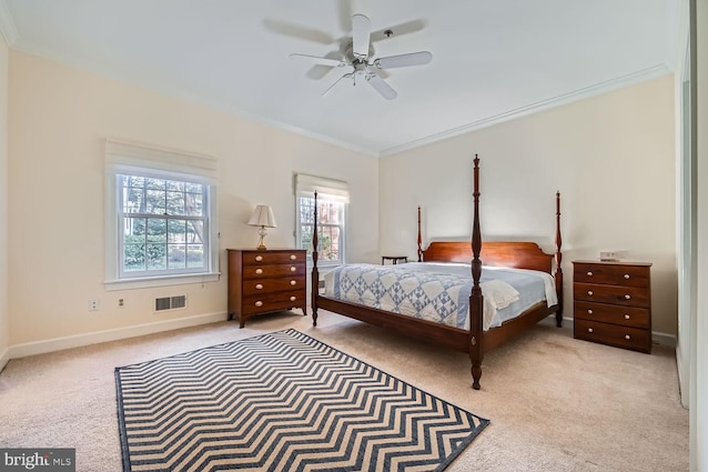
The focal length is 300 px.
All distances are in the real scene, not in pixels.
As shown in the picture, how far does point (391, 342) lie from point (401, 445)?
61.8 inches

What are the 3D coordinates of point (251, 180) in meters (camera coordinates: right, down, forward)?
(-1.46, -0.79, 4.20)

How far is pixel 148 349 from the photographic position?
287 centimetres

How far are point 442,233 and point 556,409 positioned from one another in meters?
3.28

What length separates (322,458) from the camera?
145cm

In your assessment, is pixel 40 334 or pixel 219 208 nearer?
pixel 40 334

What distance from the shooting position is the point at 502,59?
287 centimetres

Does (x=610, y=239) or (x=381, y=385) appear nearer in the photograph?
(x=381, y=385)

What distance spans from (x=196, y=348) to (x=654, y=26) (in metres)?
4.93

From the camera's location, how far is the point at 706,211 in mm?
1130

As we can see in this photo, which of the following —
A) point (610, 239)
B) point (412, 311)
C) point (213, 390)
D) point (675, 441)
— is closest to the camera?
point (675, 441)

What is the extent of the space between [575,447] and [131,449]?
2.26 meters

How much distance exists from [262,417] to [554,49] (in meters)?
3.80

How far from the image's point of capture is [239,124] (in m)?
4.09

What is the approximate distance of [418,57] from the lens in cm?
242

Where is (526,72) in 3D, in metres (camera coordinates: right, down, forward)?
(1.82, -1.72, 3.12)

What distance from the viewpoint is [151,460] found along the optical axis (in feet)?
4.65

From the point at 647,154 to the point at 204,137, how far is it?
16.7 ft

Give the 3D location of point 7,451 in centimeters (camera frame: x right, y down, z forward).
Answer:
(-172, 107, 147)

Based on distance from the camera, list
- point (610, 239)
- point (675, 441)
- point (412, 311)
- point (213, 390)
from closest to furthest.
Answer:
point (675, 441), point (213, 390), point (412, 311), point (610, 239)

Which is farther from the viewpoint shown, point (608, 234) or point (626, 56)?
point (608, 234)

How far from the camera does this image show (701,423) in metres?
1.17

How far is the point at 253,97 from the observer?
3689 mm
